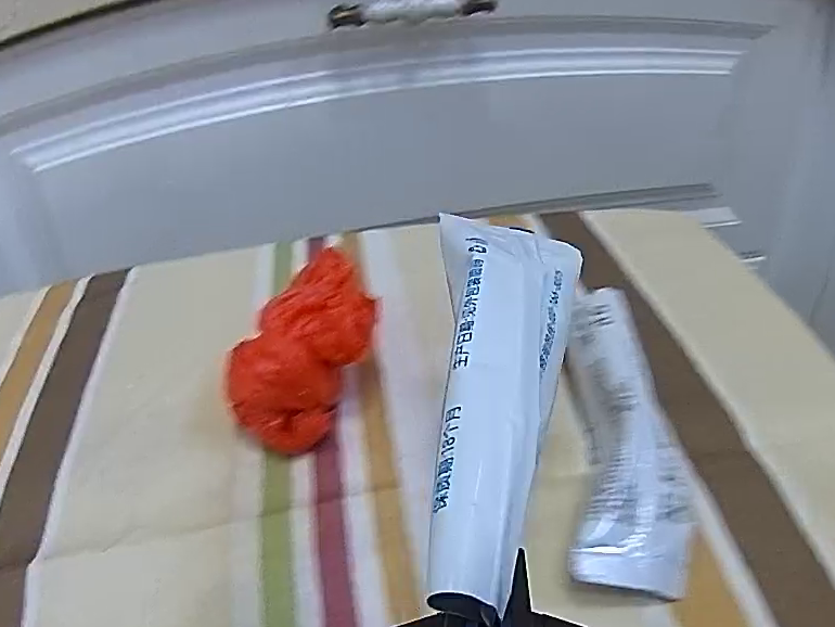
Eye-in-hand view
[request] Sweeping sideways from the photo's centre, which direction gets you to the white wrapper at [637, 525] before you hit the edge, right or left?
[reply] right
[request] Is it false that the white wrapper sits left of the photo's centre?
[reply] yes
